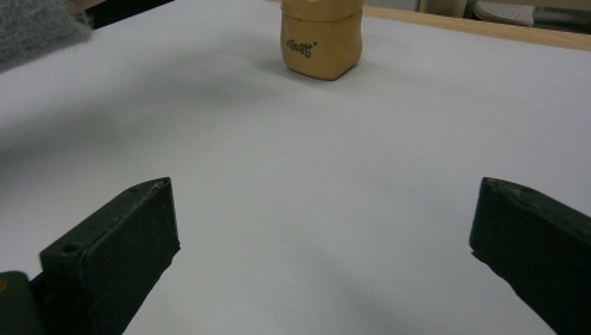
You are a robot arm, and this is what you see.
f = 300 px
* **real distance the surface at (388, 277) to the surface at (427, 77):** 0.21 m
* **camera range to the surface at (427, 77):** 0.29 m
* **depth to the surface at (212, 110):** 0.29 m
